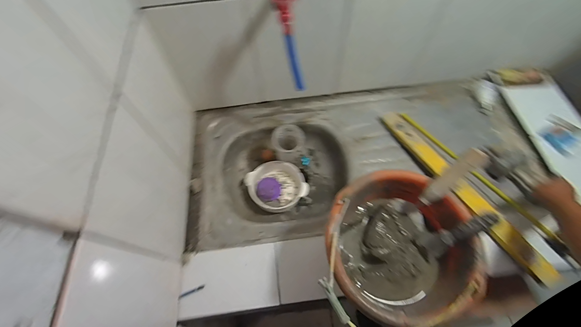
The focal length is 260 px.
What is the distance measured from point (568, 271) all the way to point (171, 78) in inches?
43.08

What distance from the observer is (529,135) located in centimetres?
81.5

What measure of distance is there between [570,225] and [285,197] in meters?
0.669

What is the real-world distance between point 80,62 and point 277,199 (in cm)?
62.0

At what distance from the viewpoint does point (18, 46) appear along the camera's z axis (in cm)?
30.6

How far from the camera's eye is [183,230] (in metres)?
0.700

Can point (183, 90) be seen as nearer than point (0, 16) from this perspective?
No

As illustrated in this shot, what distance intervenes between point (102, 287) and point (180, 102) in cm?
48.5

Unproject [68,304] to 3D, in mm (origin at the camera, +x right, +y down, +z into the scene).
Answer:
(-417, 264, 488)

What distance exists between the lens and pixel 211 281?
25.26 inches

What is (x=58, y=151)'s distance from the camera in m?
0.334

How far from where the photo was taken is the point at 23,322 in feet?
0.934

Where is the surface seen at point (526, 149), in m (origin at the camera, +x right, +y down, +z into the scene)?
(0.731, -0.044, 0.805)

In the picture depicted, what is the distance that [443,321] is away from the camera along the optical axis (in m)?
0.421

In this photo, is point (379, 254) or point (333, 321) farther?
point (333, 321)

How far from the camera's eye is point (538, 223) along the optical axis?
0.669 m

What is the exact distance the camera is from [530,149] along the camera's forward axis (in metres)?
0.793

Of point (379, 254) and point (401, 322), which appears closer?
point (401, 322)

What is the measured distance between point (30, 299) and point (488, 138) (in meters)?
1.129

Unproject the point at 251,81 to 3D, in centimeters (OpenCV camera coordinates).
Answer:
(-12.6, -26.2, 82.8)

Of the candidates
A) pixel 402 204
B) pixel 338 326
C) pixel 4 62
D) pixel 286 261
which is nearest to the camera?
pixel 4 62

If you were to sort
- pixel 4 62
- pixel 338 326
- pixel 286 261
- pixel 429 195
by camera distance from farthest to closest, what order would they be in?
pixel 338 326
pixel 286 261
pixel 429 195
pixel 4 62

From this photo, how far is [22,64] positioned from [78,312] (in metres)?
0.448
